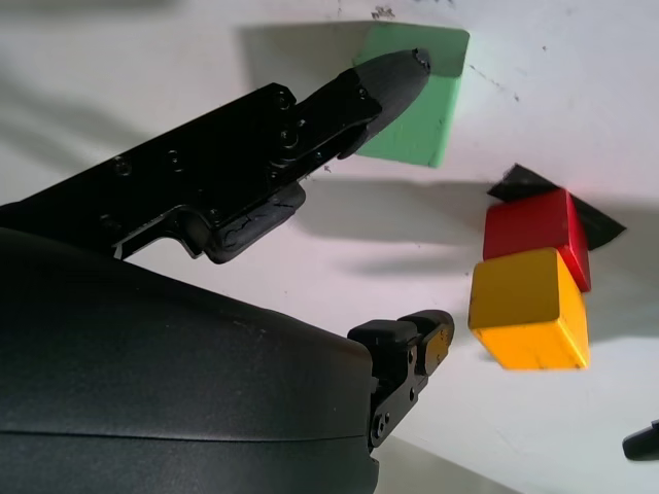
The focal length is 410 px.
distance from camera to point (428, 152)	7.6in
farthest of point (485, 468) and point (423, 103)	Point (485, 468)
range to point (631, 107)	7.7in
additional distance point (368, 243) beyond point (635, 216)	3.5in
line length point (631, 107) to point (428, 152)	4.0in
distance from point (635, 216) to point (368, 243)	7.0in
